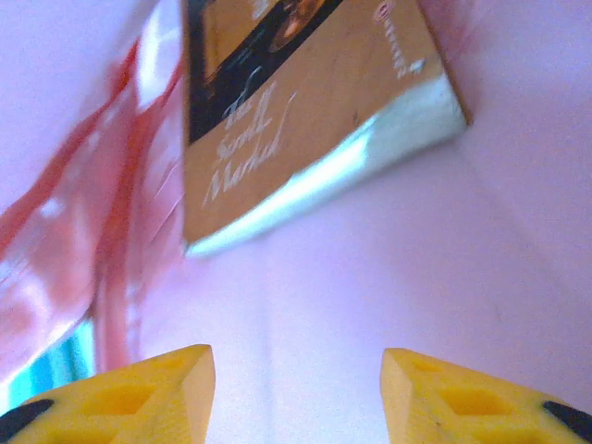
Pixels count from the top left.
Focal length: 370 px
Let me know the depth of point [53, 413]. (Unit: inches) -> About 2.4 in.
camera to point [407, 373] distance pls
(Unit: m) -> Around 0.075 m.
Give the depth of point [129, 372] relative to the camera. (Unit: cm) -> It's 7.5 cm away.
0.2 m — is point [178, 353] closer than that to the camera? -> yes
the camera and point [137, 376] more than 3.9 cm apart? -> yes
